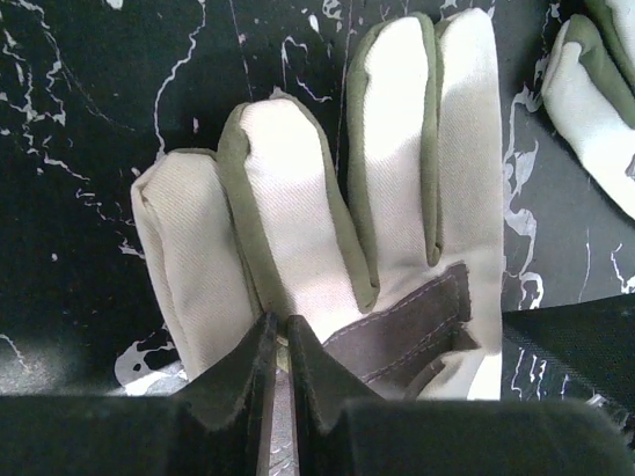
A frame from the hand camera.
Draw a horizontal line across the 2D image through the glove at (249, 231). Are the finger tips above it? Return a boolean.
False
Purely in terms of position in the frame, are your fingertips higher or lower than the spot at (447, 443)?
Higher
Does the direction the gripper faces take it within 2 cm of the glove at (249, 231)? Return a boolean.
False
